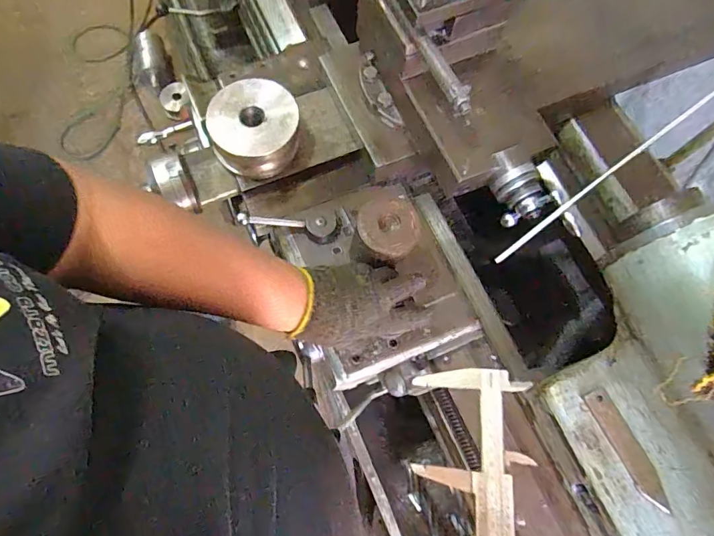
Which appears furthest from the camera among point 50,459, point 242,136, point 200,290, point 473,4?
point 242,136

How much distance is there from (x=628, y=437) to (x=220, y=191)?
0.604 m

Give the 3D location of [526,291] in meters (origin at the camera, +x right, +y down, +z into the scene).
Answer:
(0.284, 0.042, 0.811)

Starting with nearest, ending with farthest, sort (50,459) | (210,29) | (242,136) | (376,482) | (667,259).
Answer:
1. (50,459)
2. (667,259)
3. (242,136)
4. (376,482)
5. (210,29)

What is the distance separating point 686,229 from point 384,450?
2.256 ft

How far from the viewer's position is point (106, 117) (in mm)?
1509

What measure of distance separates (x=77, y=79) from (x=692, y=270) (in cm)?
182.4

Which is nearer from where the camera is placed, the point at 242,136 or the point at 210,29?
the point at 242,136

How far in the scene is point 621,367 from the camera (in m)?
0.563

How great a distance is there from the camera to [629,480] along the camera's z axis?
0.530 m

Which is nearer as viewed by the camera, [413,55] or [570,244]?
[413,55]

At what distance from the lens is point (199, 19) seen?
1.081 metres

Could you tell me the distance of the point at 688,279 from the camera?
0.422 meters

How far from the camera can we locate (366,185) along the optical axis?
0.661 metres

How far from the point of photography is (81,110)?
1.502 meters

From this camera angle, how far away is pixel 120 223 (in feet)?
1.097

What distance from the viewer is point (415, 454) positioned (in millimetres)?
910

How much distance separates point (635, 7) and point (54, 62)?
174.0cm

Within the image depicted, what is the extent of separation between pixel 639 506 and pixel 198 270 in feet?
1.751

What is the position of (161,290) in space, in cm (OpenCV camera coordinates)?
(-17.1, 2.0, 36.3)

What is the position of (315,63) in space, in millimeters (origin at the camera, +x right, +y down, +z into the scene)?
(-75, -334, 734)

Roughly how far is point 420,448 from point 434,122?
640 mm

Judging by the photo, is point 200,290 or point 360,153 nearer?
point 200,290
